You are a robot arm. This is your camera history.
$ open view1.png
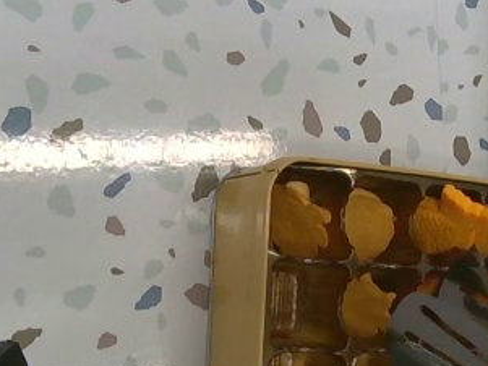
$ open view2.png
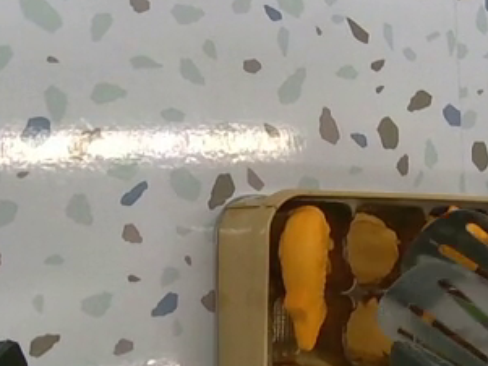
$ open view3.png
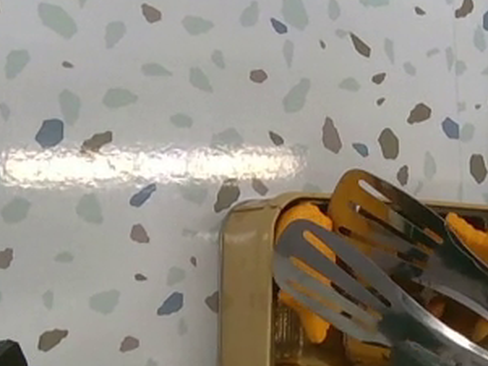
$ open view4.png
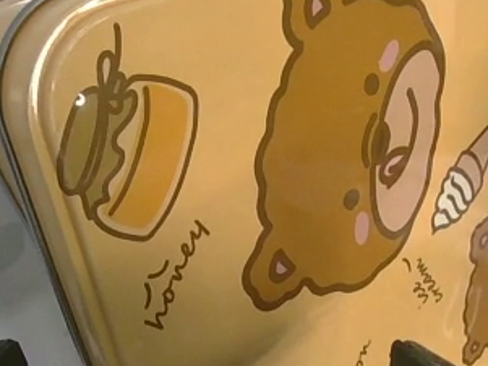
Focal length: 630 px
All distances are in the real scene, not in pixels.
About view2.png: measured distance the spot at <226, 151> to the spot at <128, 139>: 2.0 inches
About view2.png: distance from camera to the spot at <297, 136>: 13.8 inches
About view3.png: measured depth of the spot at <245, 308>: 12.1 inches
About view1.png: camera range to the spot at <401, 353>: 5.4 inches
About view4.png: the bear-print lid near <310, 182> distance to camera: 6.0 inches
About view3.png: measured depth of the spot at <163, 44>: 13.1 inches
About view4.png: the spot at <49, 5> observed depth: 4.3 inches
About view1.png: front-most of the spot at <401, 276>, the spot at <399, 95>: the spot at <401, 276>
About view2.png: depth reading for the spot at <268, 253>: 11.1 inches
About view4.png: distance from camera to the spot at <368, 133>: 6.4 inches
